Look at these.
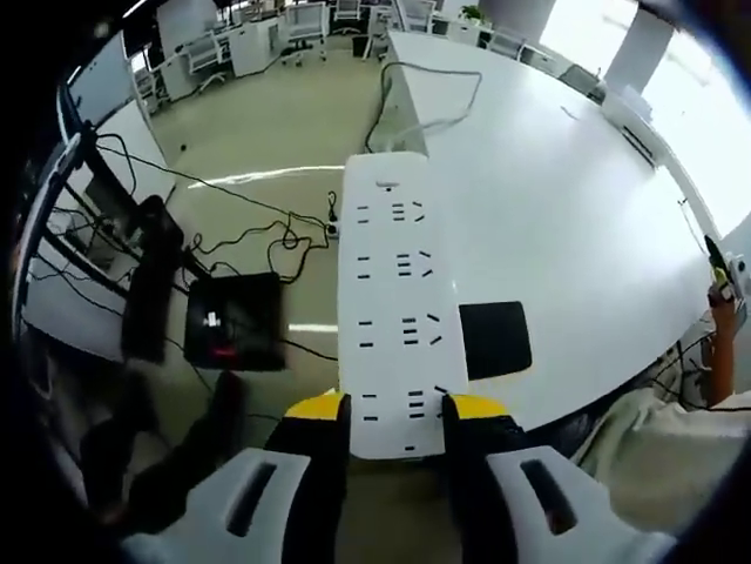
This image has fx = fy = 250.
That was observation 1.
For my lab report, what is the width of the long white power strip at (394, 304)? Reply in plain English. The estimated width of the long white power strip at (394, 304) is 7.0 centimeters.
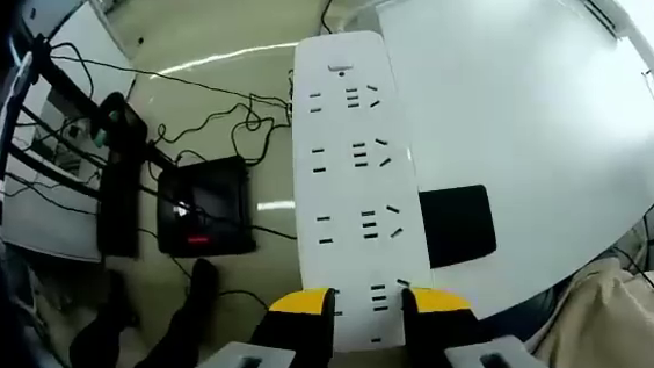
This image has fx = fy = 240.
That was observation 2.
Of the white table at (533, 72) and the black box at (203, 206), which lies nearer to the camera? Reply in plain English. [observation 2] Measured from the camera, the closer of the white table at (533, 72) and the black box at (203, 206) is the white table.
